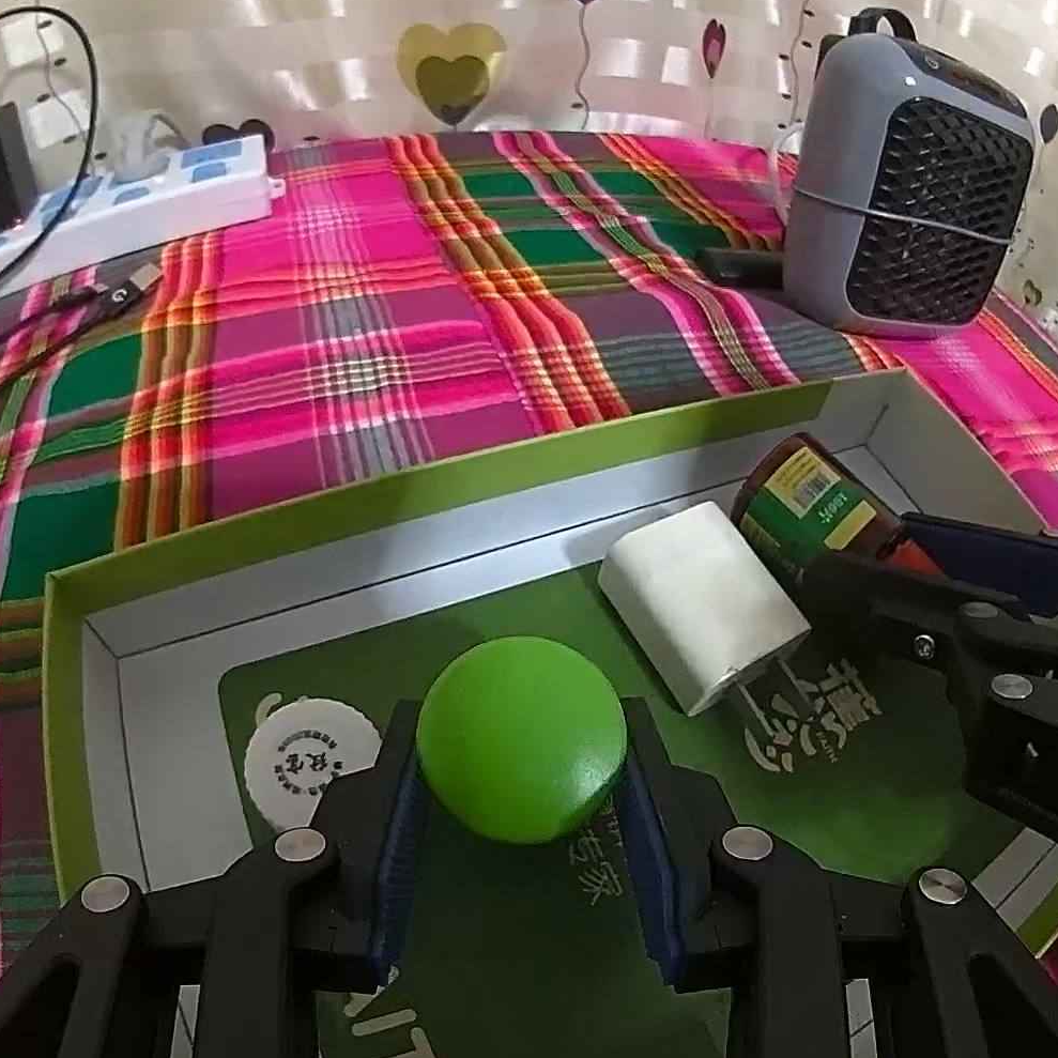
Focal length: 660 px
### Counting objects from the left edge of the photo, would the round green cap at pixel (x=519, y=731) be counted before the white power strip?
no

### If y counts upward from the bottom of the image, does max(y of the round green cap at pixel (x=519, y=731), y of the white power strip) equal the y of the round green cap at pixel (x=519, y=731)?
no

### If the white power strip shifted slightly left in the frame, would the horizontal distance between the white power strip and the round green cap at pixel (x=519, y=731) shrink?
no

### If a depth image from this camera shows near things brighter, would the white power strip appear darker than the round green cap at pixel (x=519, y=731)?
yes

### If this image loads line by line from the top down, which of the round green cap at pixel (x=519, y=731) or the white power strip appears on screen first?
the white power strip

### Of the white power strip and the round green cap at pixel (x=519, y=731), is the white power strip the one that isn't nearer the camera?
yes

